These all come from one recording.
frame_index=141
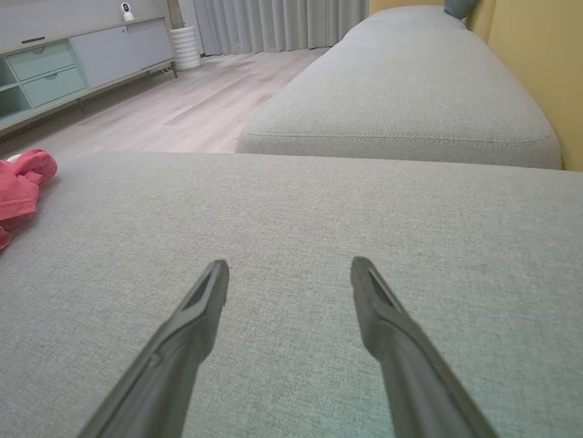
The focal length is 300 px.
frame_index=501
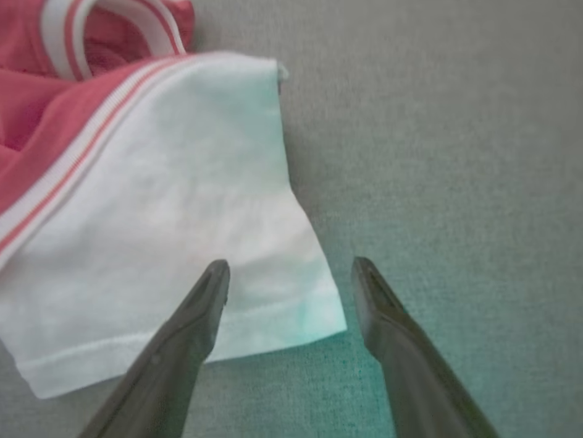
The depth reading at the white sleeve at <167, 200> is 0.4 feet.
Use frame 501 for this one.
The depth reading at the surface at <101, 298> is 0.4 feet.
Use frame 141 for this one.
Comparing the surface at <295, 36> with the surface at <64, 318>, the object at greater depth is the surface at <295, 36>.
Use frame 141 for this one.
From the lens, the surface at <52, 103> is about 6.3 feet away.
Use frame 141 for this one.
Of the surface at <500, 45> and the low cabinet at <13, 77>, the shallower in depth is the surface at <500, 45>.
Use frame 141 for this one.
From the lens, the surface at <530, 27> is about 2.4 feet away.
